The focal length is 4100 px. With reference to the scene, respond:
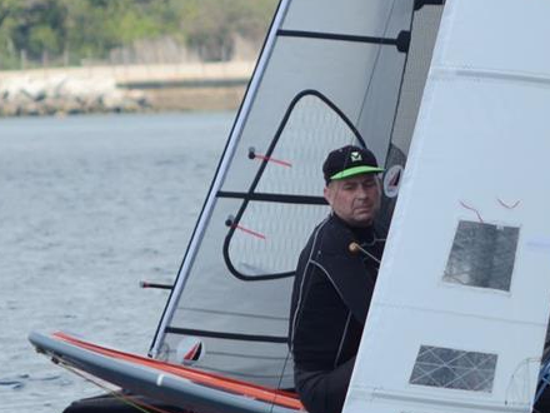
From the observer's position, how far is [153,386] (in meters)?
22.5

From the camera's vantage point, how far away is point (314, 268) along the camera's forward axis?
1928 centimetres

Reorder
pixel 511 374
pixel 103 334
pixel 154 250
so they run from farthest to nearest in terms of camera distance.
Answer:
pixel 154 250, pixel 103 334, pixel 511 374

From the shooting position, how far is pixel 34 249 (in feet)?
209

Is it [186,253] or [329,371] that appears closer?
[329,371]

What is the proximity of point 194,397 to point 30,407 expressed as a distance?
9.55 m

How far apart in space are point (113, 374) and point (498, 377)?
571cm

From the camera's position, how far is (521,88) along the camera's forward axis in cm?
1738

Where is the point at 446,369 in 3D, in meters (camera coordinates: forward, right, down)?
(17.30, 0.72, 0.69)

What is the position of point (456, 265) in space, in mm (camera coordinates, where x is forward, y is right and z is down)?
(17285, 766, 250)

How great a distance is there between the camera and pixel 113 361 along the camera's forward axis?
901 inches

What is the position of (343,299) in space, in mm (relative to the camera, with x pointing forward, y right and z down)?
(19135, 318, 434)

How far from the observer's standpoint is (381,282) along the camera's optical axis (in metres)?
17.2

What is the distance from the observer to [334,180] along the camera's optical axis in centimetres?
1906

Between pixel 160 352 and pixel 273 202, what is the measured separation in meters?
1.20

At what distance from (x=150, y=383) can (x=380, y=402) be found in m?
5.37

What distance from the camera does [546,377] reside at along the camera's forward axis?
66.7 feet

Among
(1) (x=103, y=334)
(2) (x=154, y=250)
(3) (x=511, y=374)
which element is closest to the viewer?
(3) (x=511, y=374)

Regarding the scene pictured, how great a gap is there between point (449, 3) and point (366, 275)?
2019 mm

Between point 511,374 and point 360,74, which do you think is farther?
point 360,74

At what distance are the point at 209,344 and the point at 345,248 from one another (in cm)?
688

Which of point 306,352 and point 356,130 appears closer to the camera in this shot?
point 306,352

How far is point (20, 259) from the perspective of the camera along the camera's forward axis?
60.0 m
